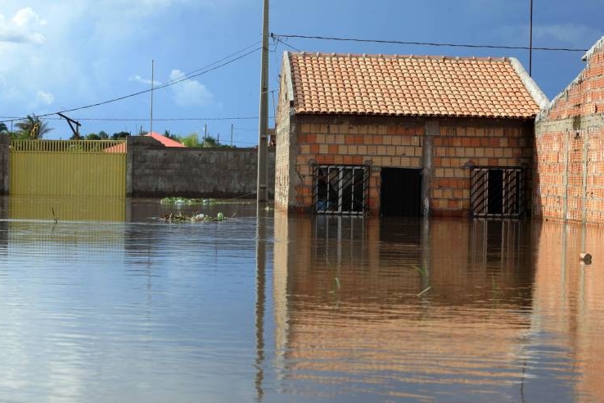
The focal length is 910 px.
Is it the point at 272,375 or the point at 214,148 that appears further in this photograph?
the point at 214,148

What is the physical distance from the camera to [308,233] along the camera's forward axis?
17637 mm

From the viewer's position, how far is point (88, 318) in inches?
263

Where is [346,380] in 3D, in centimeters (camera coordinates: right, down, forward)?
(23, 94, 477)

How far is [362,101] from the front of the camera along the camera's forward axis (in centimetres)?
2694

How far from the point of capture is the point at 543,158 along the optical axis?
25780 mm

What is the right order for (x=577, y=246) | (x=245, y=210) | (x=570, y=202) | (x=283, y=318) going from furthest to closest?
1. (x=245, y=210)
2. (x=570, y=202)
3. (x=577, y=246)
4. (x=283, y=318)

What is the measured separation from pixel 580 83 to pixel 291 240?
1124cm

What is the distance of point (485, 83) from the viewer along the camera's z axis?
2886 cm

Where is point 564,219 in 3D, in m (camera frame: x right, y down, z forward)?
(6.94, 0.47, 24.08)

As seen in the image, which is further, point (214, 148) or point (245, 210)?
point (214, 148)

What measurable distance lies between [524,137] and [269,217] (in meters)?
8.37

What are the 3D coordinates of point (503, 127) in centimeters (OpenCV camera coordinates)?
(597, -219, 2695)

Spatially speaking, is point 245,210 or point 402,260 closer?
point 402,260

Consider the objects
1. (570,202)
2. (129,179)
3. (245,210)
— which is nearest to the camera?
(570,202)

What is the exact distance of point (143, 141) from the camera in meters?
40.8

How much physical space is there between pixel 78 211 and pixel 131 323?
1918 centimetres

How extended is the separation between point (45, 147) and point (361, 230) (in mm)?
25333

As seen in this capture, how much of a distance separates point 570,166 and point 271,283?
16509mm

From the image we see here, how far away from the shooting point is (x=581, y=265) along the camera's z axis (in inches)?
452

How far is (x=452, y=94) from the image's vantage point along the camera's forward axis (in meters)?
27.9

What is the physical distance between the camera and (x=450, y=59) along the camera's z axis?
30578mm

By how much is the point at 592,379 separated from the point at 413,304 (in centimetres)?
290
